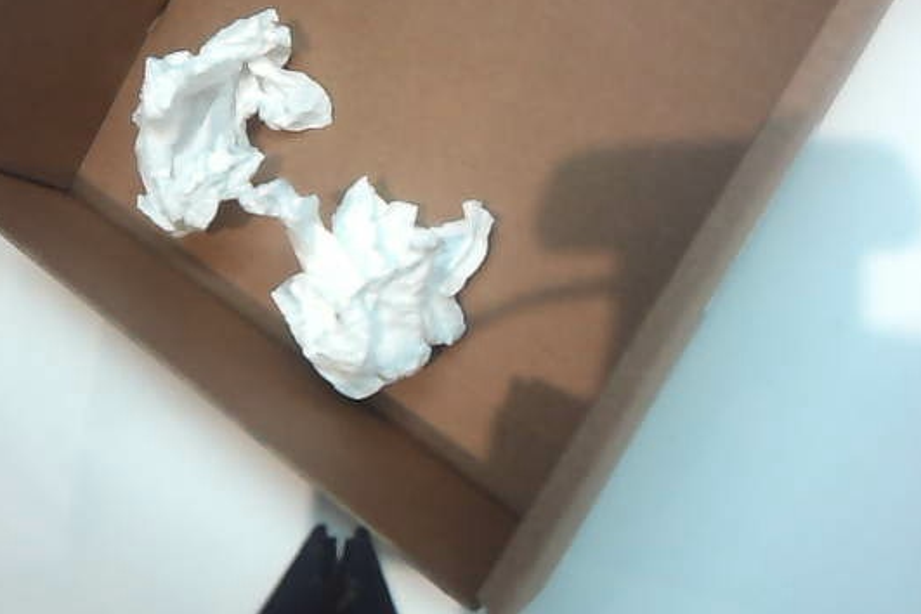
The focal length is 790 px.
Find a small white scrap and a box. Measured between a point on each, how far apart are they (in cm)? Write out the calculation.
Small white scrap: pixel (200, 160), depth ≈ 22.0 cm
Box: pixel (592, 39), depth ≈ 20.9 cm
Offset across the image ≈ 11.1 cm
Depth offset = 22.0 - 20.9 = 1.1 cm
Distance = √(offset across the image² + depth offset²) = √(11.1² + 1.1²) = 11.2 cm
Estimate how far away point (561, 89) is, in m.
0.210
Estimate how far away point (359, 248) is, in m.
0.197
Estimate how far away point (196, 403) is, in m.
0.242
